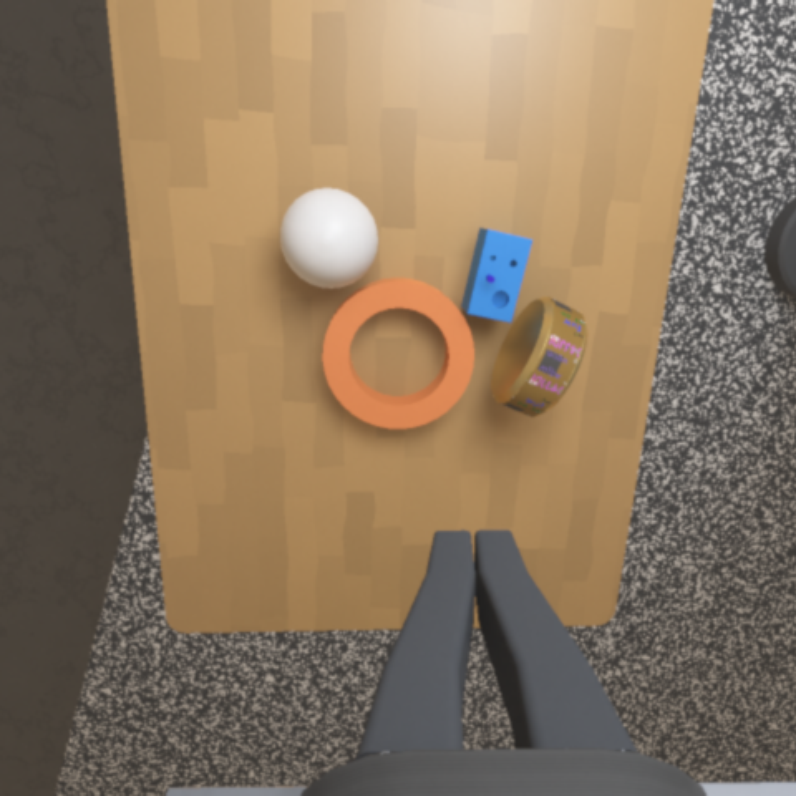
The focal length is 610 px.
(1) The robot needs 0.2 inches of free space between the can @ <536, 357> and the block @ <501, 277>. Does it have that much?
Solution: Yes.
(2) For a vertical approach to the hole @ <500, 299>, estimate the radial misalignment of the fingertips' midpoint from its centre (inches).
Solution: Approximately 2.8 inches.
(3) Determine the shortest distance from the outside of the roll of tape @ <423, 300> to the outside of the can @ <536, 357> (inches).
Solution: Approximately 0.6 inches.
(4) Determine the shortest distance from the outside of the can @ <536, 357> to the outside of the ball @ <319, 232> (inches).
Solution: Approximately 4.7 inches.
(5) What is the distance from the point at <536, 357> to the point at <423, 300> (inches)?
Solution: Approximately 3.8 inches.
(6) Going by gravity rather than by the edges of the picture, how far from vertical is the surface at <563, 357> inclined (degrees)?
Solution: Approximately 74 degrees.
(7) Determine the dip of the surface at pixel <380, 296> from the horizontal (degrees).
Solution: Approximately 0 degrees.
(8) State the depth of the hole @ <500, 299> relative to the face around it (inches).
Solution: Approximately 0.3 inches.
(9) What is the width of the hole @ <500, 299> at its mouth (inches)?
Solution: Approximately 0.5 inches.
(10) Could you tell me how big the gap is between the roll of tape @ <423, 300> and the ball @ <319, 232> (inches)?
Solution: Approximately 0.4 inches.
